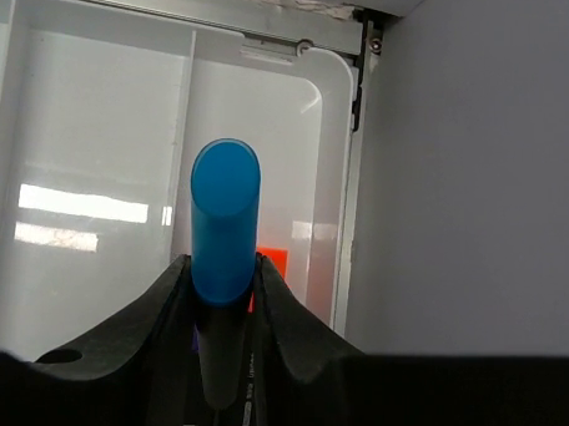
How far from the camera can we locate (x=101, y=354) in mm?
73

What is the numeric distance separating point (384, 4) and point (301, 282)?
0.535 ft

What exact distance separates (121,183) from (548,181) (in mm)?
185

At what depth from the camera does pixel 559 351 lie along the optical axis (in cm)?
16.4

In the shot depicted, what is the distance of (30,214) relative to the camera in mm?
227

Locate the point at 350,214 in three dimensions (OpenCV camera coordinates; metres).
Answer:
(0.040, 0.001, 0.310)

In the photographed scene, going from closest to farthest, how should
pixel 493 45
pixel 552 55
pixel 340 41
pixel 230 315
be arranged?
pixel 230 315 < pixel 552 55 < pixel 493 45 < pixel 340 41

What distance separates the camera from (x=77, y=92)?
238 mm

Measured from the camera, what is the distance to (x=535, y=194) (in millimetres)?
180

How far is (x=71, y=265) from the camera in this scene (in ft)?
0.760

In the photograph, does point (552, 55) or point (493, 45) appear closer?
point (552, 55)

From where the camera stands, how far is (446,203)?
23.0cm

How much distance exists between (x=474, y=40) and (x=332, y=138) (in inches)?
3.21

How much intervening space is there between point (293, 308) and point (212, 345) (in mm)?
44

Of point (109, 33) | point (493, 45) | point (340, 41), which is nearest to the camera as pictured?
point (493, 45)

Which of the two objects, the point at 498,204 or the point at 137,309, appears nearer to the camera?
the point at 137,309

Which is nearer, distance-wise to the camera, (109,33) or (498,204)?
(498,204)

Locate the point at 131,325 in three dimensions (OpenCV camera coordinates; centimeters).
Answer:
(-2.8, 2.1, 8.9)

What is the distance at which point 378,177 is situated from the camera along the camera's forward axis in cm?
29.1

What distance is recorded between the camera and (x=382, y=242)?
0.915 ft

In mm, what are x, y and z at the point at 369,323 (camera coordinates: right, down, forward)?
(48, 63, 282)

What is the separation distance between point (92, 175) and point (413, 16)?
0.640ft

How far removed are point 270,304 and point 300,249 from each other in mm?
167
